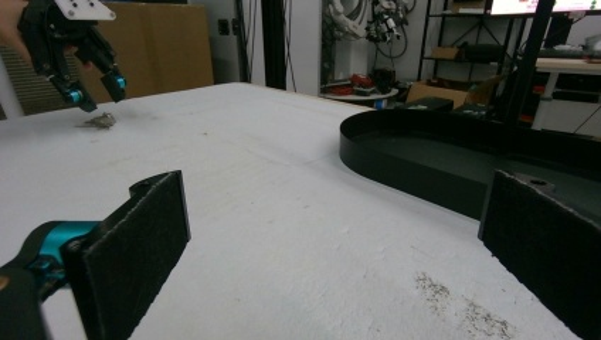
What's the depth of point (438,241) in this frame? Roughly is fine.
Depth: 8 inches.
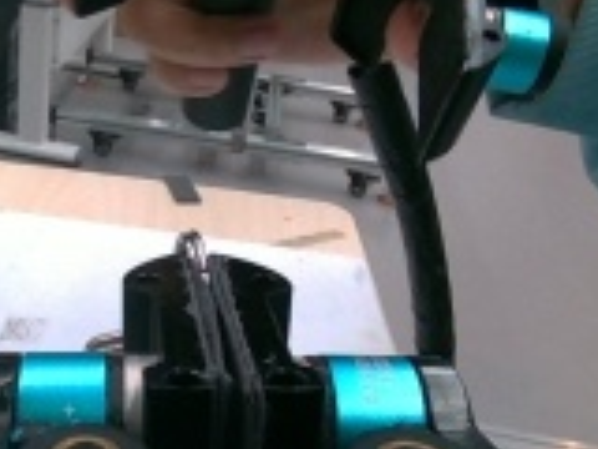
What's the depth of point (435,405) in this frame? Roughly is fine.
Depth: 3 inches.
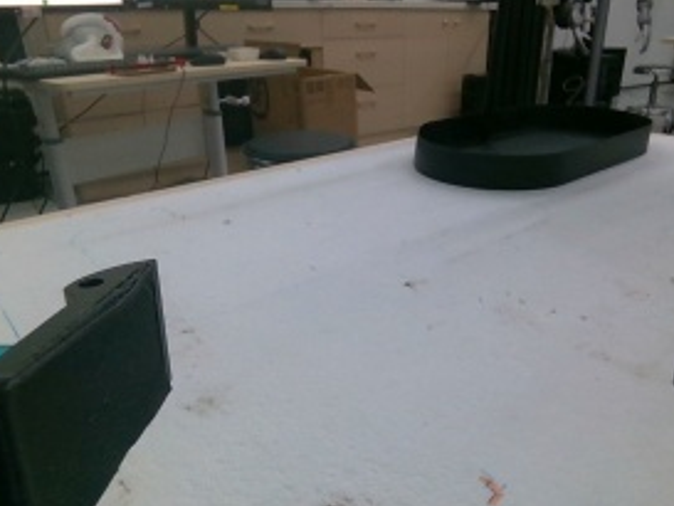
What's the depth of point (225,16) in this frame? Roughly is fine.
Depth: 94 inches.
